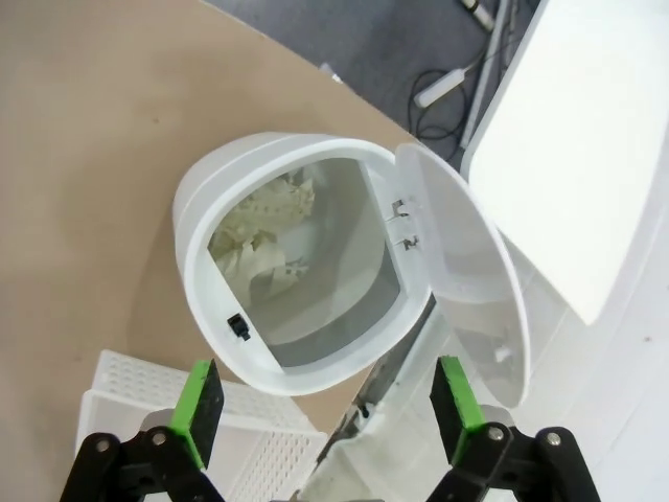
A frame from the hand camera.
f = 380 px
Question: Please tell me the depth of the surface at x=94, y=61 as seen from the camera. Reply in plain English.
Answer: Approximately 20.4 centimeters.

Question: Tell me how far into the scene the surface at x=594, y=153 sits, measured from the camera. Reply in plain English.
Answer: Roughly 51.3 centimeters.

Question: nearer the camera? the surface at x=293, y=219 or the surface at x=461, y=69
Reply in plain English.
Answer: It's the surface at x=293, y=219.

Question: Could you estimate how far the surface at x=610, y=301 is from the camera? Reply in plain English.
Answer: 97.4 centimeters or so.

Question: Find the depth of the surface at x=210, y=51. Reply in plain English.
Answer: Roughly 24.0 centimeters from the viewpoint.

